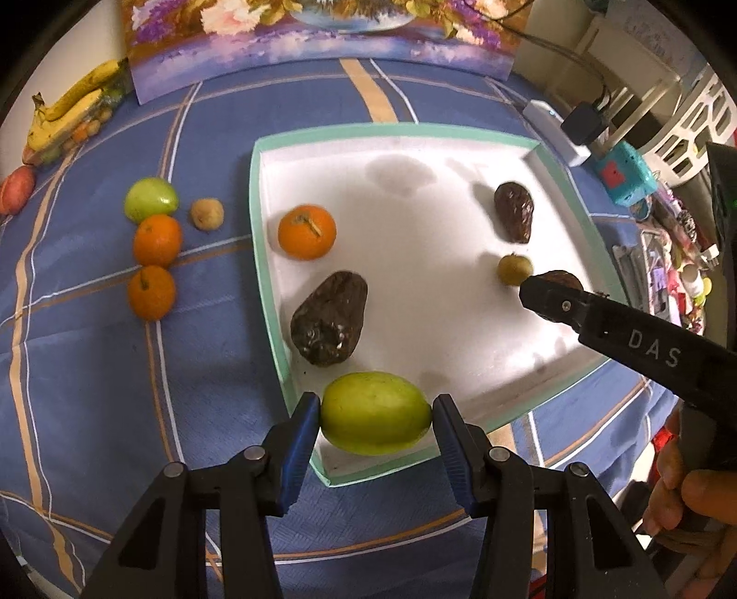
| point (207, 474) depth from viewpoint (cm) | 6.5 |
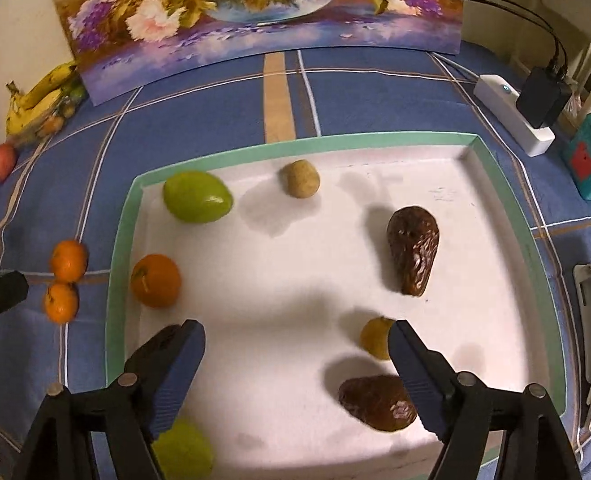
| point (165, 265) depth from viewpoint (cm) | 15.9 |
